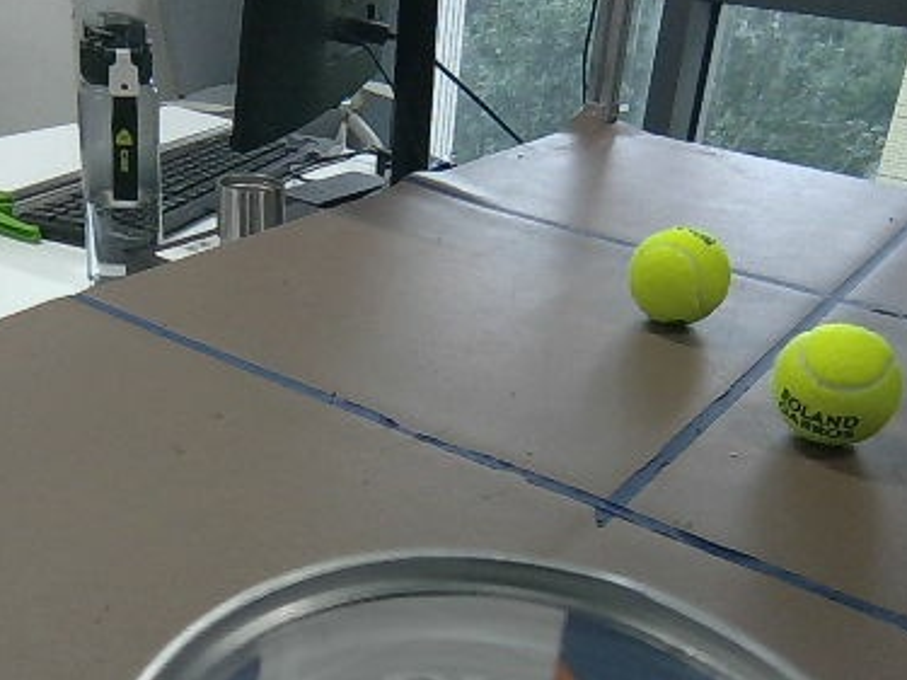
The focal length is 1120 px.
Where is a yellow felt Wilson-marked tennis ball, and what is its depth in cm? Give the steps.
Position in the image: (840, 371)
Edge pixels: (775, 383), (900, 383)
Size in the image = 900 - 775 = 125 px
Real size ≈ 6.5 cm
Depth = focal length × real size / size in the image = 1120 × 6.5 / 125 = 58.2 cm
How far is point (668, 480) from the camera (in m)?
0.59
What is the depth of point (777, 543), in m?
0.54
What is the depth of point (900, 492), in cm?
59.6
